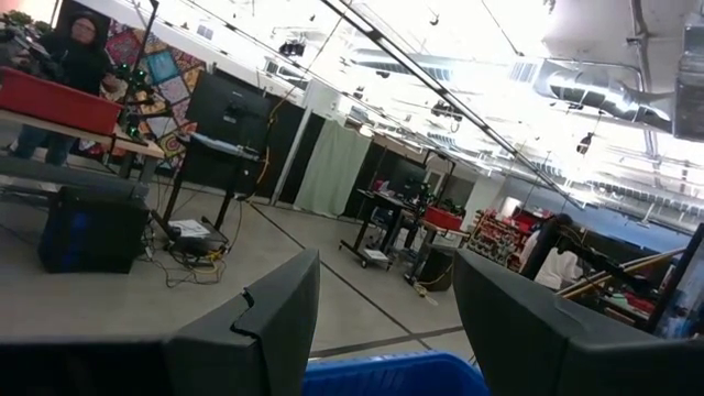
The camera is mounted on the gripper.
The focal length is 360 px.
**Question:** What's the camera's distance to the person at (80, 45)?
**Answer:** The depth of the person at (80, 45) is 2.51 m.

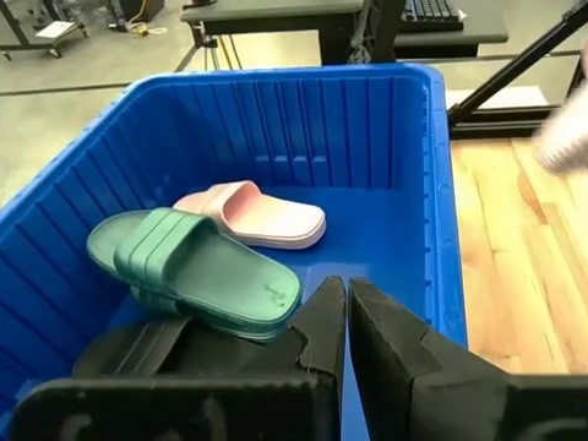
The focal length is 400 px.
**Question:** What's the camera's distance to the surface at (142, 328)?
**Answer:** The depth of the surface at (142, 328) is 0.45 m.

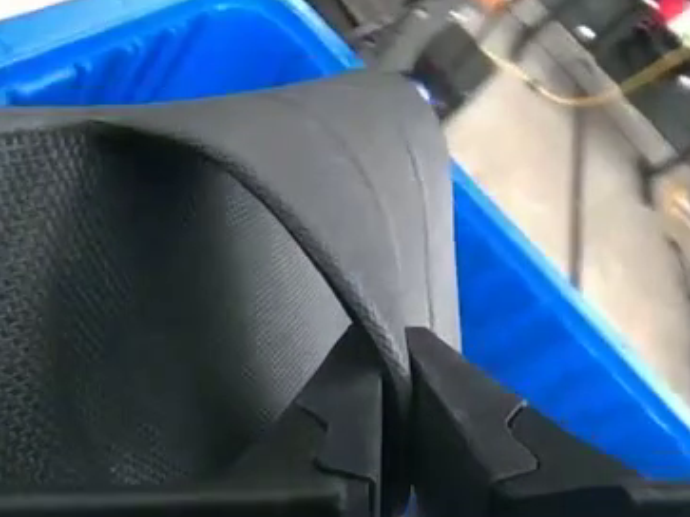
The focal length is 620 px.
**Question:** What's the camera's distance to the surface at (470, 143)?
**Answer:** The depth of the surface at (470, 143) is 2.99 m.

